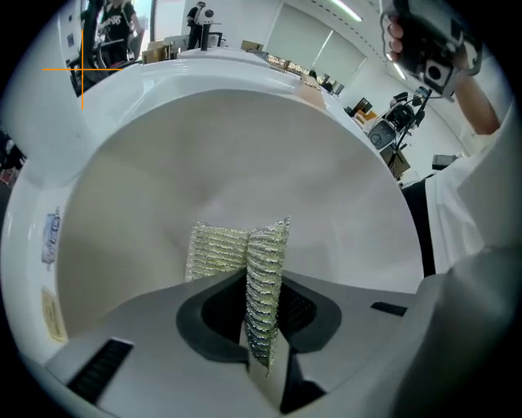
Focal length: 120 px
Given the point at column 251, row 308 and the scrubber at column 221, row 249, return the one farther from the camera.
The scrubber at column 221, row 249.
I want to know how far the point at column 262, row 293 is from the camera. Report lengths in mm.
Approximately 75 millimetres.
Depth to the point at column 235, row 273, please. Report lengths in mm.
Approximately 89 millimetres.
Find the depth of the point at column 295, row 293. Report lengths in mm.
Approximately 64 millimetres.
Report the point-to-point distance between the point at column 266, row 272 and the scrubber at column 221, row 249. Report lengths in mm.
Approximately 50 millimetres.
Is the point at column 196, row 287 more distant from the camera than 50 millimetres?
Yes.
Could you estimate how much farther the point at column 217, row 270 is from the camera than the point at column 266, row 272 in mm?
Approximately 27 millimetres.
